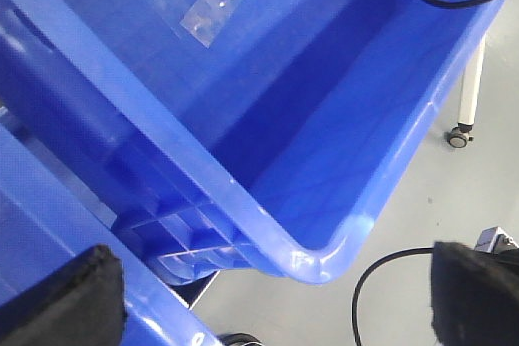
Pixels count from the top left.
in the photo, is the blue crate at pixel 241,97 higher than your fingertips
yes
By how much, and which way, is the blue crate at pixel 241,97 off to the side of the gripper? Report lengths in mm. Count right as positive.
-23
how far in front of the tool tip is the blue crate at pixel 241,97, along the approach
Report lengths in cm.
31.6
